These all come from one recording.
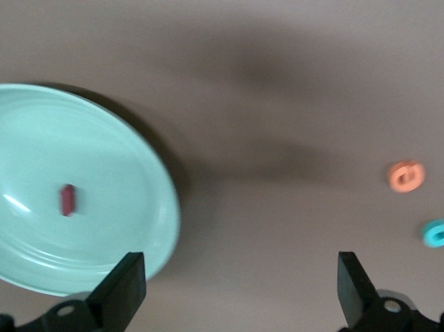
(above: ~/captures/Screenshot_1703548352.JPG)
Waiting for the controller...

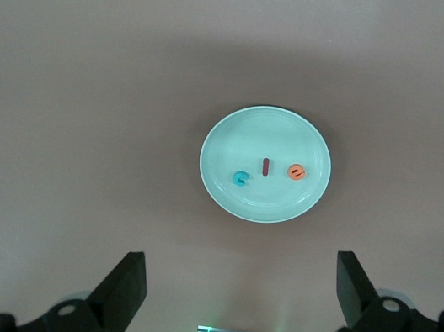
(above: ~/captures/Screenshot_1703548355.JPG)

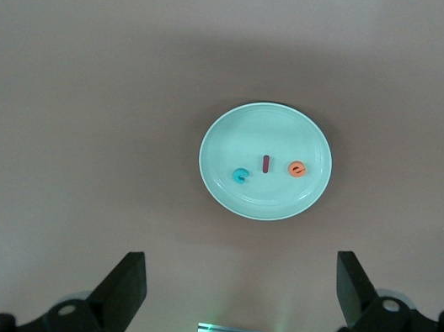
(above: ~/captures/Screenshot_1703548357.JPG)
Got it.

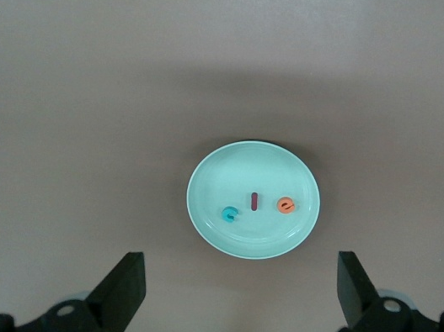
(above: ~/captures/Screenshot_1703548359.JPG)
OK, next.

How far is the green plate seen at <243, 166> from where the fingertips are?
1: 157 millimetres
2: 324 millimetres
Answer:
2
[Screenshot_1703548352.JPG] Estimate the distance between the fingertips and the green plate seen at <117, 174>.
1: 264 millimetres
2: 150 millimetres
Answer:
2
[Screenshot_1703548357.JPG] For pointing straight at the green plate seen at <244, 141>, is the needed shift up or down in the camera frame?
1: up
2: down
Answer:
1
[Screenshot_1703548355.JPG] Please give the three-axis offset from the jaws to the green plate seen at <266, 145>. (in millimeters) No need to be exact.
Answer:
right 15 millimetres, up 18 millimetres, forward 338 millimetres
